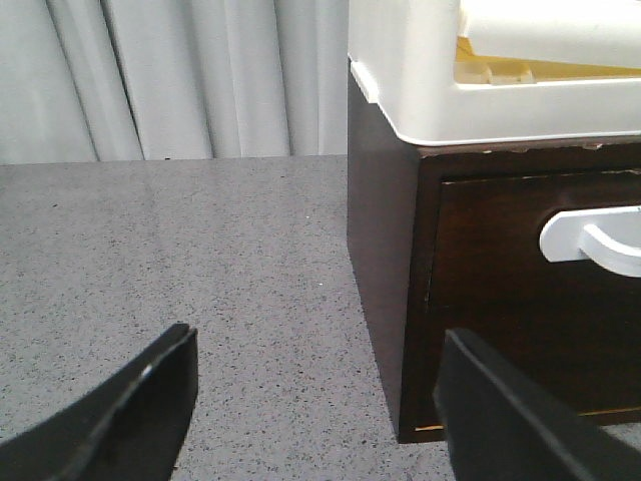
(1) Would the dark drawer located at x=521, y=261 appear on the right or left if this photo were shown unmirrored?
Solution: right
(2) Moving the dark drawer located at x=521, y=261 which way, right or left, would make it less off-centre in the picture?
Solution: left
